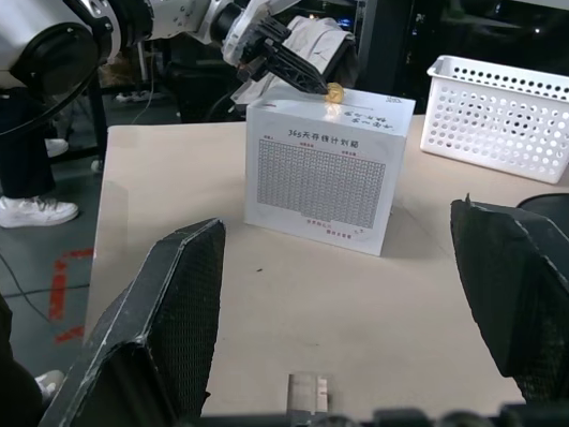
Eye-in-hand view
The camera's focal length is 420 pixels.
Find out if the spot at [339, 133] is farther than 62 cm from the camera no
Depth check: is the spot at [502, 227] in front of the coin at pixel [332, 91] from the camera's point of view? yes
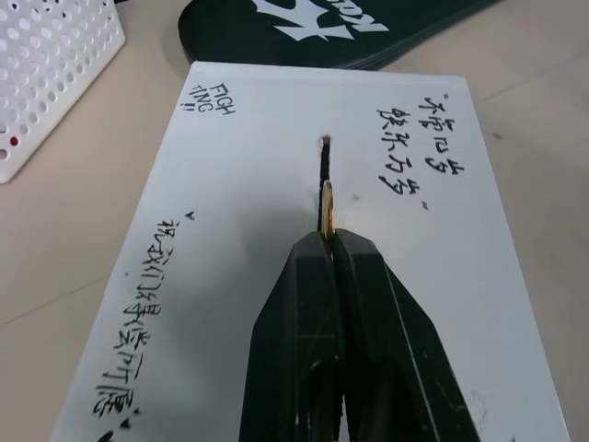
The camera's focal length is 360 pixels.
Find out if the spot at [103, 87] is farther than 70 cm from the camera no
Depth check: is the spot at [460, 356] in front of the spot at [86, 32] from the camera's point of view? yes
